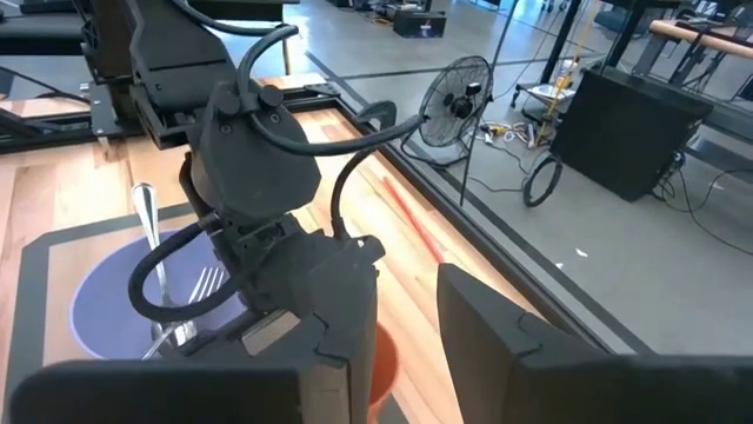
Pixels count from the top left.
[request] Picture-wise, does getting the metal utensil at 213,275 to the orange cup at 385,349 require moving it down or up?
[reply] down
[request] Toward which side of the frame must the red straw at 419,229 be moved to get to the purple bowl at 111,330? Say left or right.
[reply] left
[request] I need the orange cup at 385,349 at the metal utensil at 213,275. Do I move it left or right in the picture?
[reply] left
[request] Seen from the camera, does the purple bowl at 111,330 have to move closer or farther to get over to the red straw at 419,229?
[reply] farther
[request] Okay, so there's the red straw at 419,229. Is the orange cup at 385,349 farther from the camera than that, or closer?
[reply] closer
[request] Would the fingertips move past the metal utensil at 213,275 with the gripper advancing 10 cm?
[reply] no
